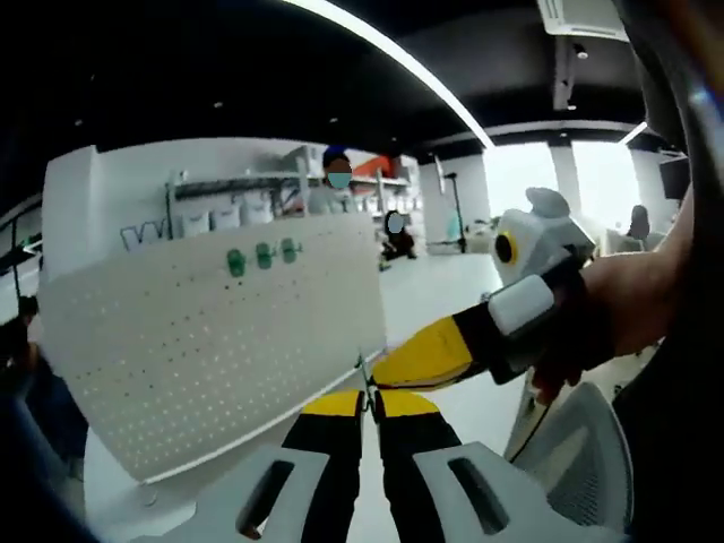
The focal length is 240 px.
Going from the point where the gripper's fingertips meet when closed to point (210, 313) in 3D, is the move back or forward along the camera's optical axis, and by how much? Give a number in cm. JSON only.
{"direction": "forward", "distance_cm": 18.5}

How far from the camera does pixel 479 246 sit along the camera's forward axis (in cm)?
293.9

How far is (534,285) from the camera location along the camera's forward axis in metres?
0.093

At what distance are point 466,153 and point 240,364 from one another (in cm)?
619.0

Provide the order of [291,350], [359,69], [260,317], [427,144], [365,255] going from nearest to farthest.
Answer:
[260,317], [291,350], [365,255], [359,69], [427,144]

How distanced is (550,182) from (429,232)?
3237 mm

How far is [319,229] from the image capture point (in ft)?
1.535

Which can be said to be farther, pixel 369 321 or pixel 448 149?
pixel 448 149

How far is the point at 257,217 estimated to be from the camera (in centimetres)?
219.4

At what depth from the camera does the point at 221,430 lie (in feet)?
0.989

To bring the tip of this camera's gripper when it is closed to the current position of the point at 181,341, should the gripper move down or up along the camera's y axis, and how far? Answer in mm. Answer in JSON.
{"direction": "down", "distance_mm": 45}

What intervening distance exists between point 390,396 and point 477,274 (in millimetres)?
1304

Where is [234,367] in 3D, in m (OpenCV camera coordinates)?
(-0.216, 0.150, 0.336)

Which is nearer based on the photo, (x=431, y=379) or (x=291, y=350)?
(x=431, y=379)

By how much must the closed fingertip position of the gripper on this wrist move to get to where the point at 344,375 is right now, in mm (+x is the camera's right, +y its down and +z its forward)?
(-47, 182, 409)

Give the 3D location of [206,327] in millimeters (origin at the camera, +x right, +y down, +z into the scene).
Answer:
(-242, 78, 303)

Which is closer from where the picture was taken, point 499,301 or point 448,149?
point 499,301

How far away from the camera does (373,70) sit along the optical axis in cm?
201.9

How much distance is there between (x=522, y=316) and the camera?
0.294 ft

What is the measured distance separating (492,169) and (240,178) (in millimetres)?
5219

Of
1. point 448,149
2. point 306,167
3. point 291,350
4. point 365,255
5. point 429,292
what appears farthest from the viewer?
point 448,149

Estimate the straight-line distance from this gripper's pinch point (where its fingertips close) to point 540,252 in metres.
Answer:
0.133

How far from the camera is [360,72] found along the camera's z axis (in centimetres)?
202.1

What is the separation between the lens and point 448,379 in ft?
0.336

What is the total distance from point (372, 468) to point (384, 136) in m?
4.625

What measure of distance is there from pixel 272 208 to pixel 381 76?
6.804 feet

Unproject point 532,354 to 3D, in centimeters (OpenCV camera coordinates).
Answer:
(8.0, 3.8, 9.1)
